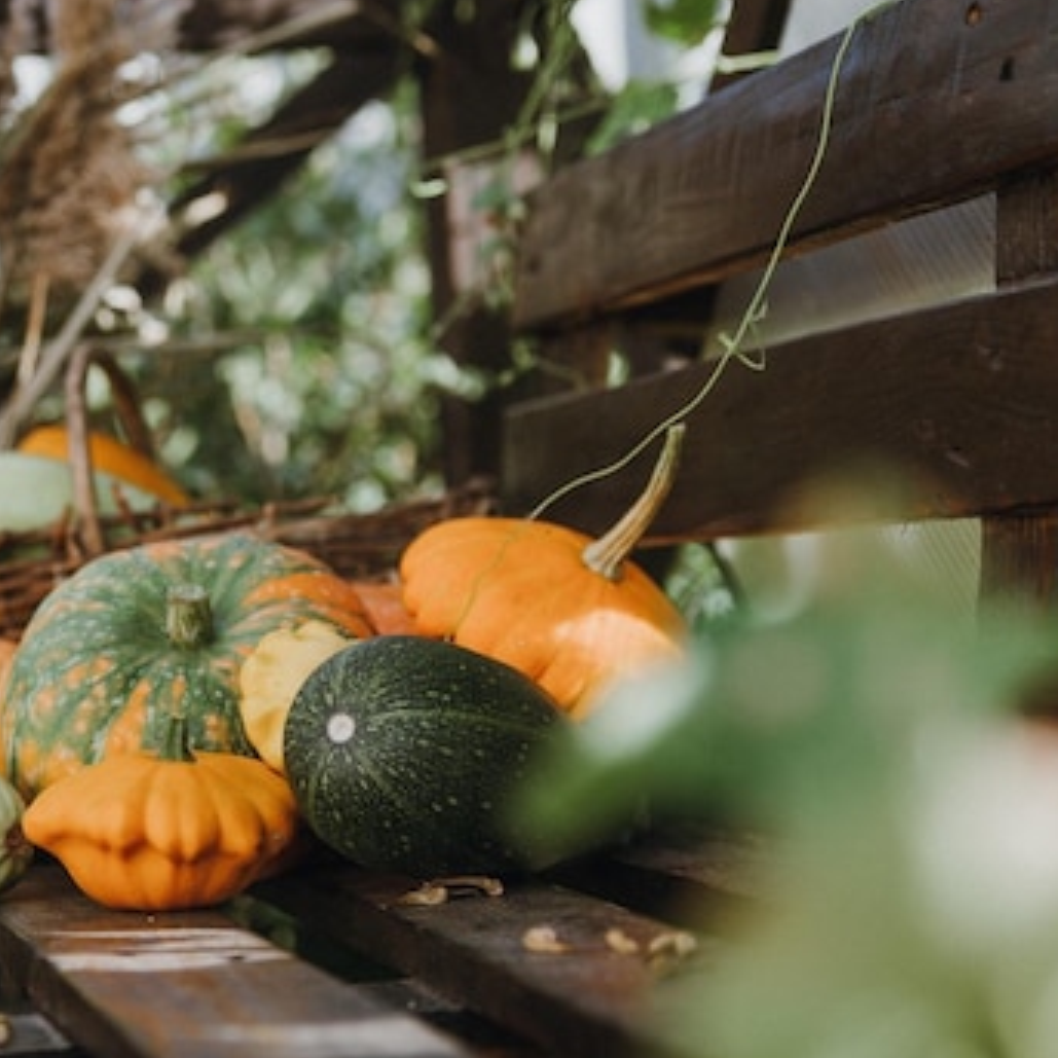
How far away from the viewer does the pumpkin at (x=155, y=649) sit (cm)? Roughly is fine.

167 centimetres

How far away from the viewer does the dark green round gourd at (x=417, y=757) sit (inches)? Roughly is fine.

57 inches

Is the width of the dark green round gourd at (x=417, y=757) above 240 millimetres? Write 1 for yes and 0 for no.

0

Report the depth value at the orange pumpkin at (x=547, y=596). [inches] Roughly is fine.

64 inches

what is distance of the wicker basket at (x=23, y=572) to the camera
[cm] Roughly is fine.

196 centimetres

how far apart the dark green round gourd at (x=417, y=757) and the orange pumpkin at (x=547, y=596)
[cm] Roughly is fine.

20 centimetres

